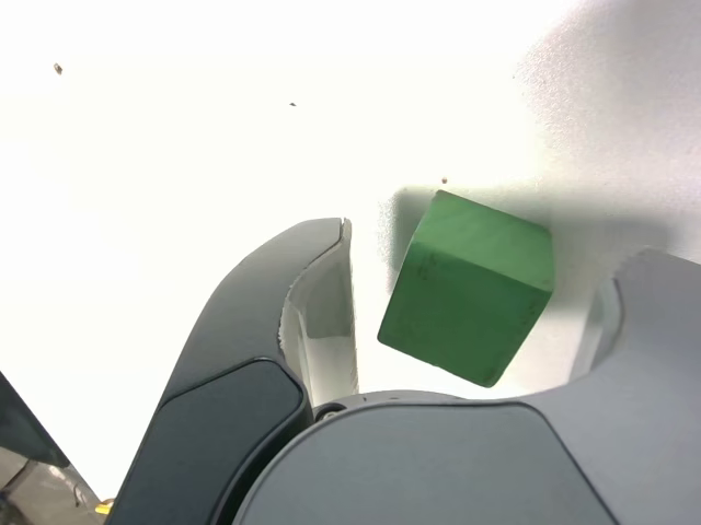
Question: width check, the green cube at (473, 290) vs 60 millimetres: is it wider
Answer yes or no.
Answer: No

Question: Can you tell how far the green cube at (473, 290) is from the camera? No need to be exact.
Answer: Close to 11 centimetres.

